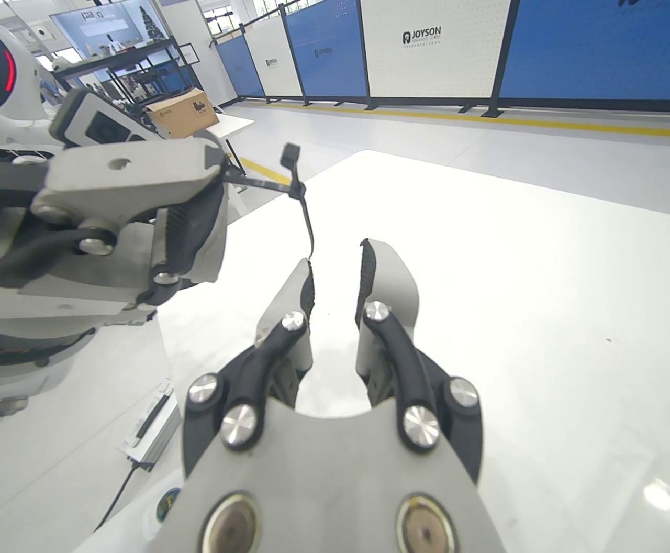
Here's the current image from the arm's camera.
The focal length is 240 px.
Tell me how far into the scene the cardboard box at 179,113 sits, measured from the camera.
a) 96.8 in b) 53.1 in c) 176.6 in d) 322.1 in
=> b)
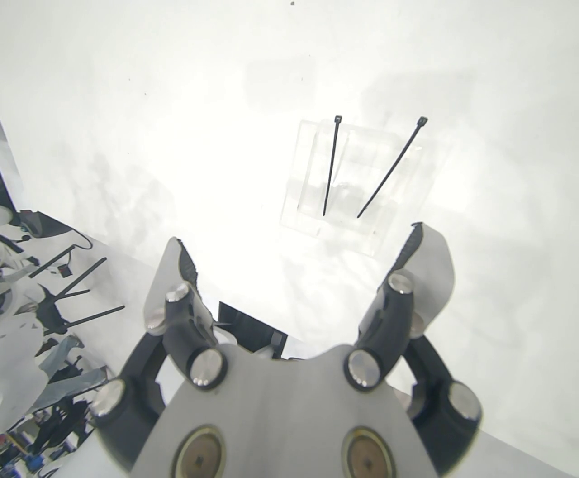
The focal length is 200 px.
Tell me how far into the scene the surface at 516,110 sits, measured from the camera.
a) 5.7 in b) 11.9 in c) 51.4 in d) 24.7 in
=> a)
